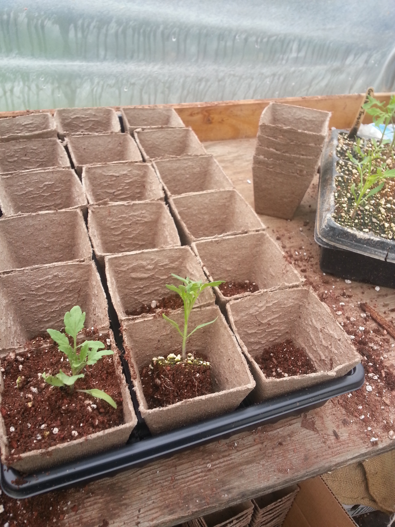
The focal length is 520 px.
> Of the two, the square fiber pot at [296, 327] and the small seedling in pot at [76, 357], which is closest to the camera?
The small seedling in pot
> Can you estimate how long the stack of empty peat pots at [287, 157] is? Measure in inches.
5.2 in
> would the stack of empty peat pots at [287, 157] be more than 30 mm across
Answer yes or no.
Yes
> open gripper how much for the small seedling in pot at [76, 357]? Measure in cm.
6.1 cm
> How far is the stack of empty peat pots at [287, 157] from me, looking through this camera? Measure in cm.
60.0 cm
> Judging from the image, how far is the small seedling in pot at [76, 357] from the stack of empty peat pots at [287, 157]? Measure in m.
0.347 m
